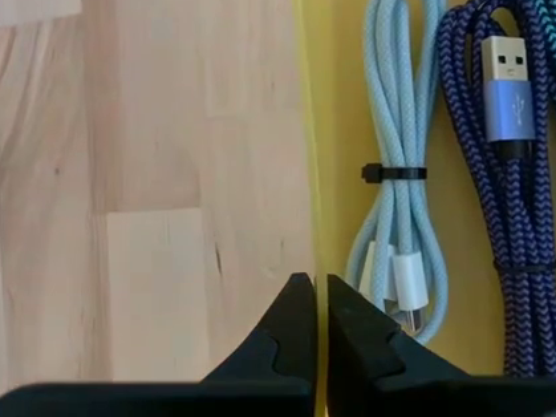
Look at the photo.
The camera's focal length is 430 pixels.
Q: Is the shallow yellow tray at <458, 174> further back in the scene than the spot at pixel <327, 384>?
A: yep
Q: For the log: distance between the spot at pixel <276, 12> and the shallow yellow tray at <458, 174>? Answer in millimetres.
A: 82 millimetres
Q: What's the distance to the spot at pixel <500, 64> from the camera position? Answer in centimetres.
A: 12.0 centimetres
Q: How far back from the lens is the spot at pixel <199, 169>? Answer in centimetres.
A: 15.6 centimetres
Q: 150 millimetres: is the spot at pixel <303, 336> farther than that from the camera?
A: nope
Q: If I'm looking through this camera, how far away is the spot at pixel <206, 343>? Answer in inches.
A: 6.1 inches
